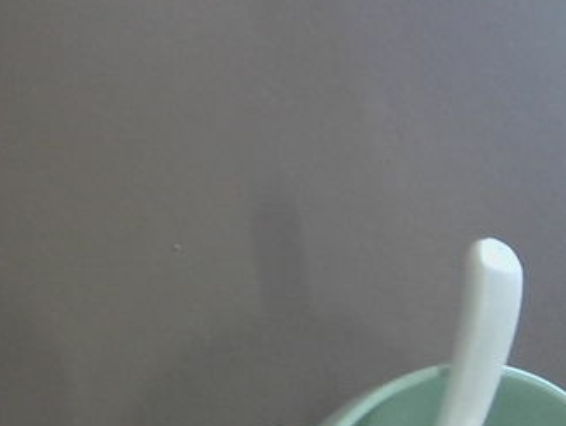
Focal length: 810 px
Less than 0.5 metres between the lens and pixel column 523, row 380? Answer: Yes
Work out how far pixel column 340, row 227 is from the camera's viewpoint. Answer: 0.301 metres
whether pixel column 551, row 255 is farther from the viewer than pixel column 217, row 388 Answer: Yes
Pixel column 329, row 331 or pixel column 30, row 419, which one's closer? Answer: Pixel column 30, row 419
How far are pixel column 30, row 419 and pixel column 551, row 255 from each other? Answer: 0.215 metres
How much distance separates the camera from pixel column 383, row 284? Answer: 0.304 metres
